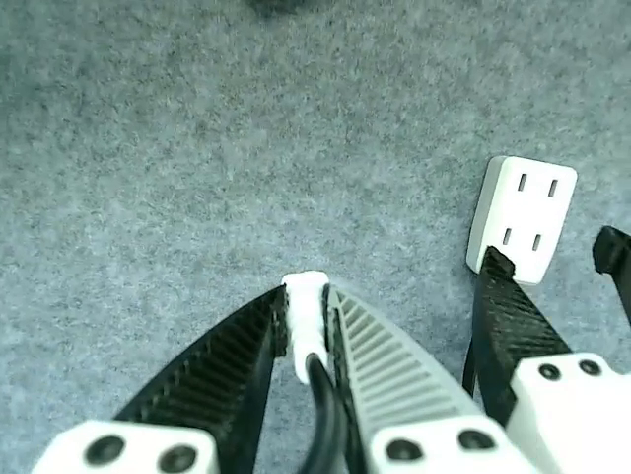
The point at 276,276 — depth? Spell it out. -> Twenty centimetres
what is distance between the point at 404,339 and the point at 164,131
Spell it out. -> Fourteen centimetres
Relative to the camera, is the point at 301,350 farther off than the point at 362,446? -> Yes
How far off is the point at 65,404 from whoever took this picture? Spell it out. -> Twenty-one centimetres
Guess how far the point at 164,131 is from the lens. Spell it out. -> Nineteen centimetres
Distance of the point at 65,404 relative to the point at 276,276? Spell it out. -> Twelve centimetres
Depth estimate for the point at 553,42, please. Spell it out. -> Eighteen centimetres
